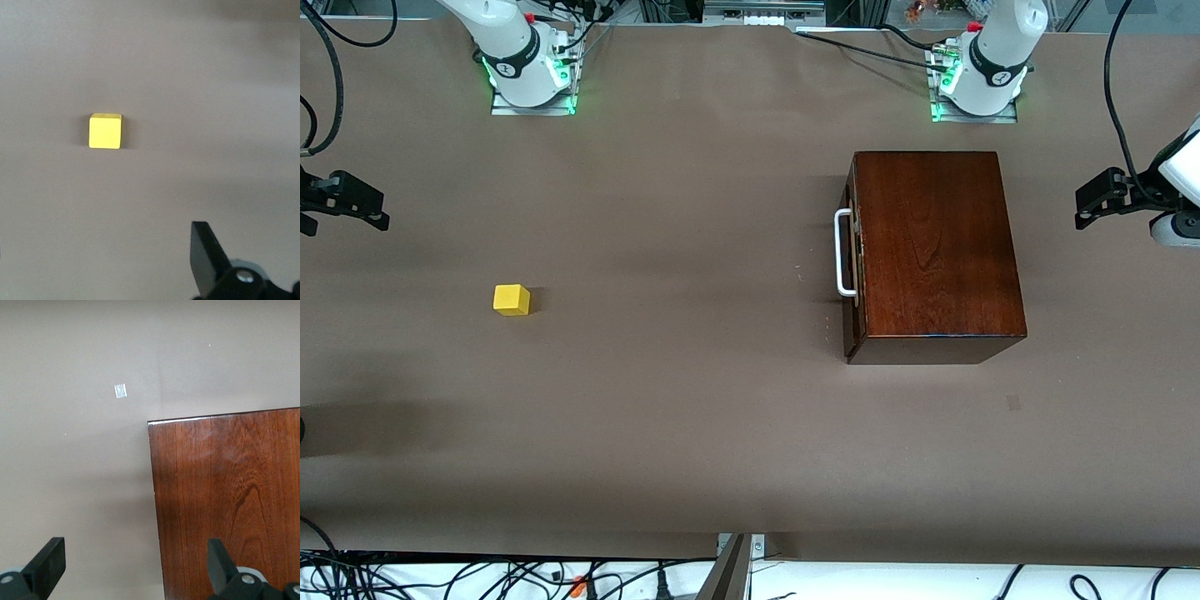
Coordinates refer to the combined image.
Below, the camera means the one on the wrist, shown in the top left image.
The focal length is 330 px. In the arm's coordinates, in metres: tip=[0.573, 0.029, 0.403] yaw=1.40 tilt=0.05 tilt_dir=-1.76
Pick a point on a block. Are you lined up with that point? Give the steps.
Block: at (105, 131)
Where the gripper would land: (121, 122)
Error right in the image ≈ -0.026 m
Error up in the image ≈ -0.014 m
Image right, in the arm's axes = (cos(yaw), sin(yaw)) = (cos(1.40), sin(1.40)) = (0.170, 0.985)
Image up, in the arm's axes = (-sin(yaw), cos(yaw)) = (-0.985, 0.170)
Move = error right * image right + error up * image up = -0.026 * (0.170, 0.985) + (-0.014) * (-0.985, 0.170) = (0.009, -0.028) m
Goal = tip + move = (0.573, 0.029) + (0.009, -0.028) = (0.582, 0.001) m
Length of the move = sqrt(0.009^2 + (-0.028)^2) = 0.029 m
Lined up (within 0.02 m)? 0.029 >= 0.02, so no
